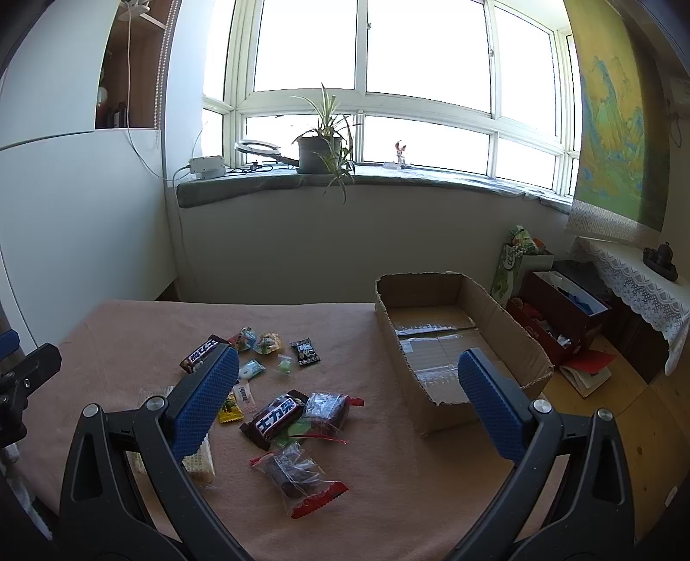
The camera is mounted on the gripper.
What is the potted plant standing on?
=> The windowsill
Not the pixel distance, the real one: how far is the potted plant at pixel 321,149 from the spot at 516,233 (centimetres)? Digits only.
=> 71.5
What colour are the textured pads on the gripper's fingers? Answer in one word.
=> Blue
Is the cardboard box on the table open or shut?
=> Open
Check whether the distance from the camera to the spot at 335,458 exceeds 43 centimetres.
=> no
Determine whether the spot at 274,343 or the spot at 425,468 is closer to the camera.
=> spot at 425,468
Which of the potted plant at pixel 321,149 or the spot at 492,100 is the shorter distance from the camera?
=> potted plant at pixel 321,149
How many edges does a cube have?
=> 12 edges
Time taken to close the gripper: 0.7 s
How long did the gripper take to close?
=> The gripper took 0.7 s to close.
